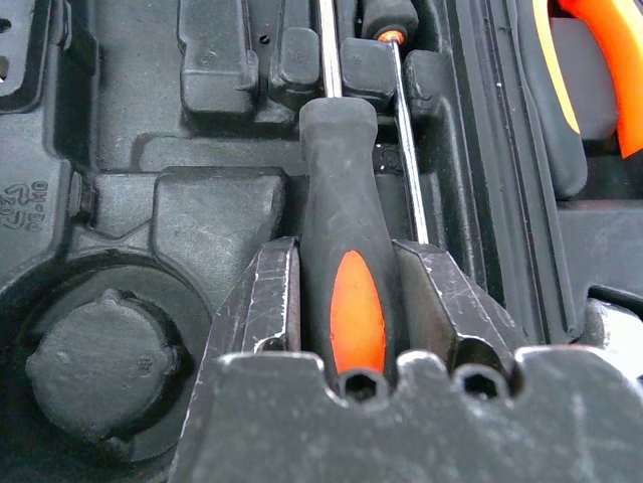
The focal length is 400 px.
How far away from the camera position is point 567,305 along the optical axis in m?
0.110

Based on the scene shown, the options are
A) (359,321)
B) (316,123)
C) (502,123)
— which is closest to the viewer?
(359,321)

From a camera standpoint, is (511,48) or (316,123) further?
(511,48)

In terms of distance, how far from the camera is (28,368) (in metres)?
0.096

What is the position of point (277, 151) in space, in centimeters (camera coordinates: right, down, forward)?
(-1.3, -2.9, 13.1)

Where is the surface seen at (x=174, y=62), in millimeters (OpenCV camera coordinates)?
(-50, -62, 138)

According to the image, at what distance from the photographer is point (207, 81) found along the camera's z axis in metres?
0.120

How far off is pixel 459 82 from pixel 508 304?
69 mm

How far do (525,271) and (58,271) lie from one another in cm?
12.8

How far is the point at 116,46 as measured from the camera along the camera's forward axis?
0.446 ft

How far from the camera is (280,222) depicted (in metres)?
0.112

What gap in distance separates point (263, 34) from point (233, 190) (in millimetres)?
62

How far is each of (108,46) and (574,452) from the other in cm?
16.3

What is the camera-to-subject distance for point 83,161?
11.8cm

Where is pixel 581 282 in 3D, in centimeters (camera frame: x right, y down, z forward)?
(7.7, 1.3, 11.4)

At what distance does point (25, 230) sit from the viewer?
0.101m

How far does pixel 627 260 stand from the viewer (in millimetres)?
117

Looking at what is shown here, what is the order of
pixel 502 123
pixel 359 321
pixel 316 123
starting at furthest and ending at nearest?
pixel 502 123 → pixel 316 123 → pixel 359 321

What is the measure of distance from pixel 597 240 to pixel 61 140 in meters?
0.160

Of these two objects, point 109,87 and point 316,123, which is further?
point 109,87

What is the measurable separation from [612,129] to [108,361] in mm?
172

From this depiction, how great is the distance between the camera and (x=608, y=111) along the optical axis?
0.134 m

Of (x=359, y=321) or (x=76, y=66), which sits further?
(x=76, y=66)
